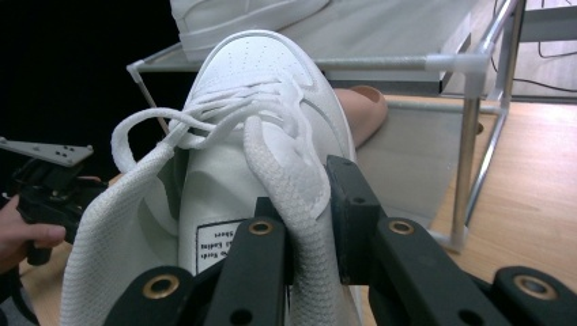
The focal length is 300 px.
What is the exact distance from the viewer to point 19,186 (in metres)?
0.37

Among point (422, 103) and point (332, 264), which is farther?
point (422, 103)

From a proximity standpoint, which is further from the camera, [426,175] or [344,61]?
[426,175]

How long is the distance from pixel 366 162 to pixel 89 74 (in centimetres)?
84.1

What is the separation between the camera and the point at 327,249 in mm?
78

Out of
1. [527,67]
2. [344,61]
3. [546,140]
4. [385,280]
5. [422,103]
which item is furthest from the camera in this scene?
[527,67]

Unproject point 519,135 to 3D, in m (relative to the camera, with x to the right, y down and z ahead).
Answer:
(0.303, -0.036, 0.384)

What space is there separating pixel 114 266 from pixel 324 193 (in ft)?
0.21

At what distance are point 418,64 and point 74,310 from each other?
0.21m

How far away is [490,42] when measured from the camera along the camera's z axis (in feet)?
0.62

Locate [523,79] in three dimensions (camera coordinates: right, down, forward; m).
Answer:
(1.287, -0.454, 1.604)

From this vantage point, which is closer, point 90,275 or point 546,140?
point 90,275

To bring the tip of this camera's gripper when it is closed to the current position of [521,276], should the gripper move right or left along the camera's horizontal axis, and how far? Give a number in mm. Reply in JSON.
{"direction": "right", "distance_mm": 36}

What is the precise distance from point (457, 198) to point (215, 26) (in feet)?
0.99

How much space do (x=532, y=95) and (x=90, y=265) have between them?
6.334ft

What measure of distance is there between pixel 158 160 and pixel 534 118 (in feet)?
1.60

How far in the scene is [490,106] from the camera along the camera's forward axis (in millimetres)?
432

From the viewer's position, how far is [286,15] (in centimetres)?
31.8

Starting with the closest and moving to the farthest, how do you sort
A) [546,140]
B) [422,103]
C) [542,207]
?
[542,207] → [546,140] → [422,103]

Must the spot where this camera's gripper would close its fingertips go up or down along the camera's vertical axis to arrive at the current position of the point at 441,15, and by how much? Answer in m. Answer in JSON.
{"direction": "up", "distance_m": 0.141}

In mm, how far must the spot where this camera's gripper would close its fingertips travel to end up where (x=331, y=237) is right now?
34

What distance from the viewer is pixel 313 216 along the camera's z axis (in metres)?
0.08

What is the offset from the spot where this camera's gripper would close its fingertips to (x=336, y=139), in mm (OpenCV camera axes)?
(16, -18, 39)

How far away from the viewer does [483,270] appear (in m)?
0.26

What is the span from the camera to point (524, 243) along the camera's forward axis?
27.3 cm

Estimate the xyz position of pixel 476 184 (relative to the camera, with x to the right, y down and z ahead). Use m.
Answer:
(0.215, 0.025, 0.333)

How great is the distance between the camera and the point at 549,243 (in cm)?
26.7
